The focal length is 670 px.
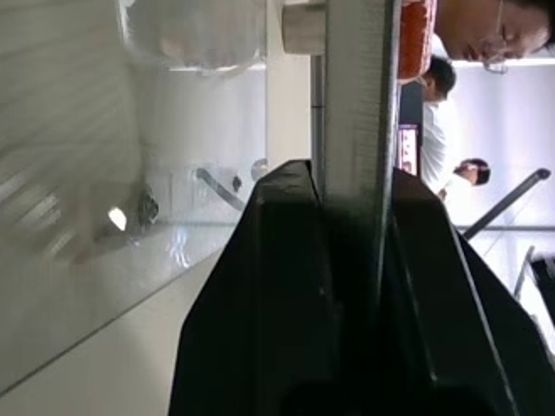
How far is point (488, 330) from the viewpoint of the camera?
0.062m

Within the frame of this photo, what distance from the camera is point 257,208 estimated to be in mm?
75

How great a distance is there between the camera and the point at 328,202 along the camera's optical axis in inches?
2.74

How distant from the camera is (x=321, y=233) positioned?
7.1cm

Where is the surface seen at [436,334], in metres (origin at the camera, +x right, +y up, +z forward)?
(0.014, -0.011, 0.061)

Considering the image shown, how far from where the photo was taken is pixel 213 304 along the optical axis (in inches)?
2.66

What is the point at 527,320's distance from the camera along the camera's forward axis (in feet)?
0.218

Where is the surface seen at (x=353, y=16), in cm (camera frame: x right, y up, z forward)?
(0.7, 1.9, 6.3)

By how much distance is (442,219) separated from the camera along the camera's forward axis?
73 mm

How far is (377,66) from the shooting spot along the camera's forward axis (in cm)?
6.3

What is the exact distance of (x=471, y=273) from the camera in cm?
6.9
